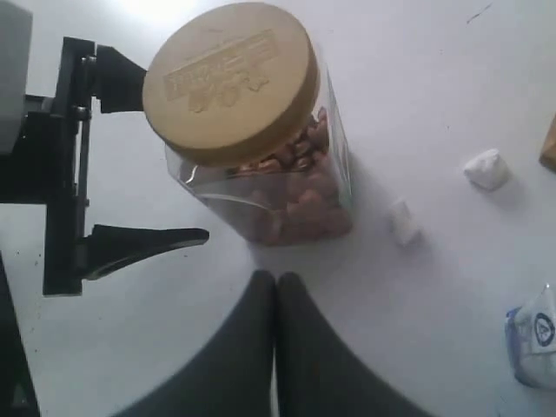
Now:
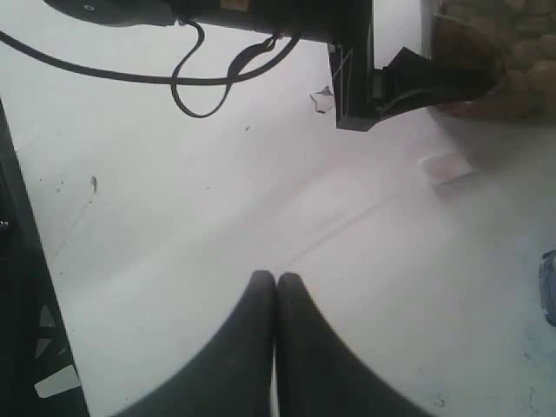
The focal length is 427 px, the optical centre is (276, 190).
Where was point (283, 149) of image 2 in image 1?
hidden
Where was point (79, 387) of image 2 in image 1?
out of view
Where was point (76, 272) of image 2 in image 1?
[51, 348]
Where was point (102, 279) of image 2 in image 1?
[77, 355]
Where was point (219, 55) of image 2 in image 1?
hidden
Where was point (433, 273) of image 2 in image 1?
[405, 335]
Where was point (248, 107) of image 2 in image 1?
hidden
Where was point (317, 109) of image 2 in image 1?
hidden
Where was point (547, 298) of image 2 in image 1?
[514, 357]
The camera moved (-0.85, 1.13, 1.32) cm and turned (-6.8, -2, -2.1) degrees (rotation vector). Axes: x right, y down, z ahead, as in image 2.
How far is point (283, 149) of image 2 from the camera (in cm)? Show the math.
Same point in image 1: hidden, so can't triangulate
Depth ~ 34.3 cm
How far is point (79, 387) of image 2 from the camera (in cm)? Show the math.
Same point in image 1: out of view, so can't triangulate
Depth ~ 33.8 cm
